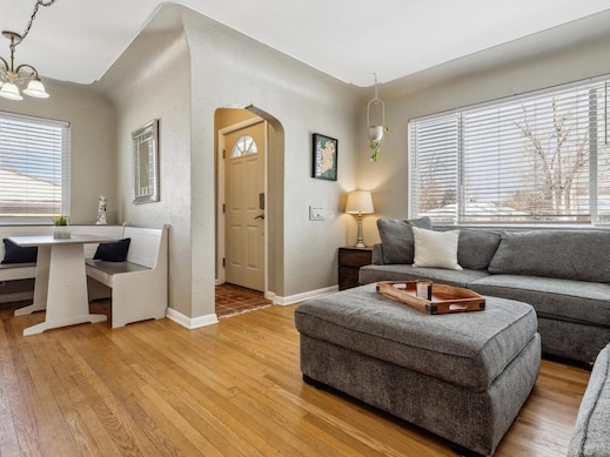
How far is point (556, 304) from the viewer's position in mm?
2255

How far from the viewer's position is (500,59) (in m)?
3.29

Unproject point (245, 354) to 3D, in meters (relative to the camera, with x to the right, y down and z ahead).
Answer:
(-0.42, 0.86, 2.31)

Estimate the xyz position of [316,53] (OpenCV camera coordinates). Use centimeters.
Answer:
(10, -161, 309)

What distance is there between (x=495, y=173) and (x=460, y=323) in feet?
8.48

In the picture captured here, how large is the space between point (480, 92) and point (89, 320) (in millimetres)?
4374

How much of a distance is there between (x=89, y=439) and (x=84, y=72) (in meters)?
3.54

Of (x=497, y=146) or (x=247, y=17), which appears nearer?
(x=247, y=17)

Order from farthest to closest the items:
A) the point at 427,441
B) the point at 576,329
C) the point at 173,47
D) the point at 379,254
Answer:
the point at 379,254 > the point at 173,47 > the point at 576,329 > the point at 427,441

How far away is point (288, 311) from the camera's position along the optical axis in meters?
3.41

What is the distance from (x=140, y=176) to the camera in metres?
3.66

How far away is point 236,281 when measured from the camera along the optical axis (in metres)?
4.54

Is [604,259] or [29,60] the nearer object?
[604,259]

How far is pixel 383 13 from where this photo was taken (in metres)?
2.48

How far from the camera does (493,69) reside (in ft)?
11.4

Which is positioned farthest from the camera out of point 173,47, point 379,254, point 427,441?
point 379,254

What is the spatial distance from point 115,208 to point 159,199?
144 cm

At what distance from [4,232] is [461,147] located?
4899 mm

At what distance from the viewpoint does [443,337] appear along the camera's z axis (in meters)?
1.38

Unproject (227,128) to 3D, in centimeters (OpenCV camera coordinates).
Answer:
(-107, -137, 455)

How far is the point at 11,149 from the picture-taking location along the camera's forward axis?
3.59 metres

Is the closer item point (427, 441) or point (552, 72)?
point (427, 441)

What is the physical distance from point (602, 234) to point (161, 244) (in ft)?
11.8
